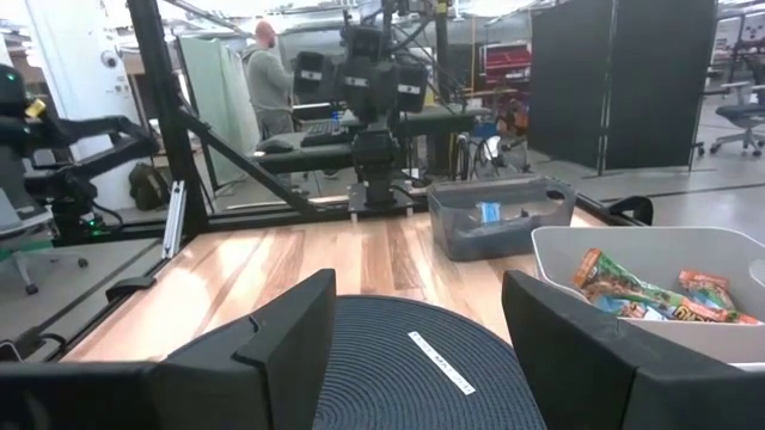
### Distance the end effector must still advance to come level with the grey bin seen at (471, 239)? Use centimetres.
39.3 centimetres forward.

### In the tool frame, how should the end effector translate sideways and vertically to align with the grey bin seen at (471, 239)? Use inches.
Move the gripper 4.3 inches to the right and 6.3 inches down.

